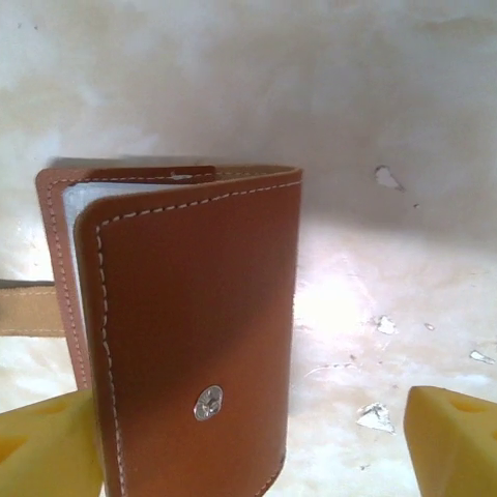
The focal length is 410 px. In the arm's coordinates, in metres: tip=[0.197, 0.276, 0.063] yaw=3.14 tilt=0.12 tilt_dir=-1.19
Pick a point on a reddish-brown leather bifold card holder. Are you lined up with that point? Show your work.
Reddish-brown leather bifold card holder: pixel (180, 259)
Spot straight below the gripper: (263, 361)
Offset right in the picture ~ -0.015 m
Offset up in the picture ~ 0.037 m
Picture right, in the arm's axes = (cos(yaw), sin(yaw)) = (cos(3.14), sin(3.14)) = (-1.000, 0.002)
Picture up, in the arm's axes = (-sin(yaw), cos(yaw)) = (-0.002, -1.000)
Move = offset right * picture right + offset up * picture up = -0.015 * (-1.000, 0.002) + 0.037 * (-0.002, -1.000) = (0.015, -0.037) m
Goal = tip + move = (0.197, 0.276) + (0.015, -0.037) = (0.212, 0.239) m
Distance to move = sqrt(0.015**2 + (-0.037)**2) = 0.040 m
Lined up (within 0.02 m)? 0.040 >= 0.02, so no
